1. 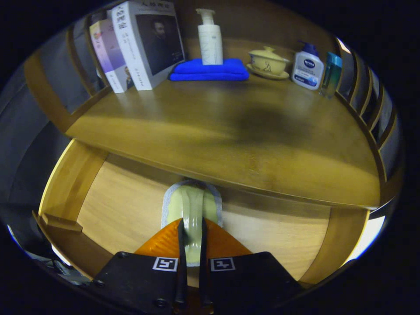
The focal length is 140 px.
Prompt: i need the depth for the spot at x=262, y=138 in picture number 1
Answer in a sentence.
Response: The depth is 5 inches.

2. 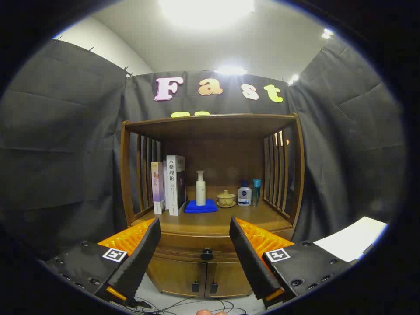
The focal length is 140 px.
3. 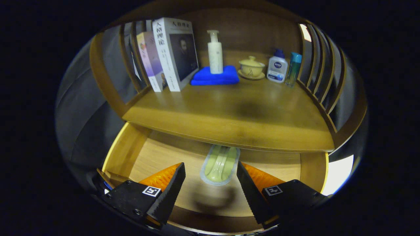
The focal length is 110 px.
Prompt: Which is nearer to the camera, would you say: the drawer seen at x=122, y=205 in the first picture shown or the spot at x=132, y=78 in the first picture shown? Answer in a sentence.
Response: The spot at x=132, y=78 in the first picture shown is closer.

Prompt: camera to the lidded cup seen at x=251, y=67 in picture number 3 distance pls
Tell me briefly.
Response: Estimated at 10 inches.

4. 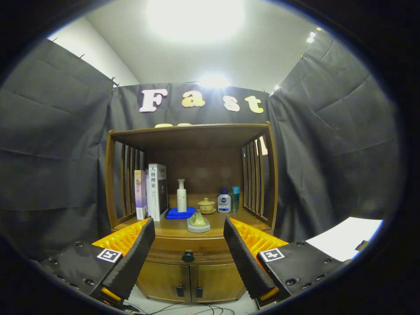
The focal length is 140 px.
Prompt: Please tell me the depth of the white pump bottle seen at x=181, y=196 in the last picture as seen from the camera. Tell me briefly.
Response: Roughly 24 inches from the viewpoint.

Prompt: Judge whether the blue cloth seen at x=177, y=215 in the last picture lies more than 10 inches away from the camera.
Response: Yes.

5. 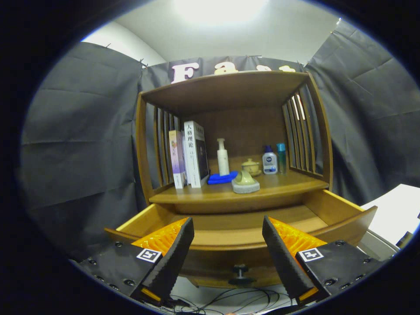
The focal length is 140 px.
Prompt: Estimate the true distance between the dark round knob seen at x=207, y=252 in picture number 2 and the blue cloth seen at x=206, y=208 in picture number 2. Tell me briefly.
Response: approx 10 inches

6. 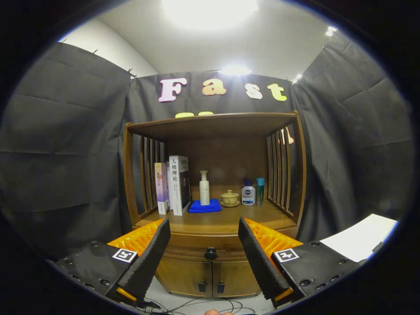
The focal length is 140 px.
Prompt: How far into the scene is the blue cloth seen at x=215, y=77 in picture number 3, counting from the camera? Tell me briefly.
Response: Roughly 11 inches from the viewpoint.

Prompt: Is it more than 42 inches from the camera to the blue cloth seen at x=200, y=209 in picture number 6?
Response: No.

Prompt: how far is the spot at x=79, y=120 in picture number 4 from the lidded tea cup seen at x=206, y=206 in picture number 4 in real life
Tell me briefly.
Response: approx 44 inches

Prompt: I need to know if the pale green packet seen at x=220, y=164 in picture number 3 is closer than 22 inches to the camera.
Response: Yes.

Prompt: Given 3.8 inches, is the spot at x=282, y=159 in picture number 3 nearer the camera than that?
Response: No.

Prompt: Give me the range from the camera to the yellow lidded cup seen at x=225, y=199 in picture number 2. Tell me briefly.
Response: About 23 inches from the camera.

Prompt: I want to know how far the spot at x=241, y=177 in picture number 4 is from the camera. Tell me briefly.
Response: About 30 inches from the camera.

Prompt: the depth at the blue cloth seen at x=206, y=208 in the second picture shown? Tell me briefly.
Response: Roughly 22 inches from the viewpoint.

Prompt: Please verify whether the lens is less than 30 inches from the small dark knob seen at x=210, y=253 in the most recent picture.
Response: Yes.

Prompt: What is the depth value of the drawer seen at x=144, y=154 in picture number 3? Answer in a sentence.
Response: The camera is 11 inches from the drawer seen at x=144, y=154 in picture number 3.

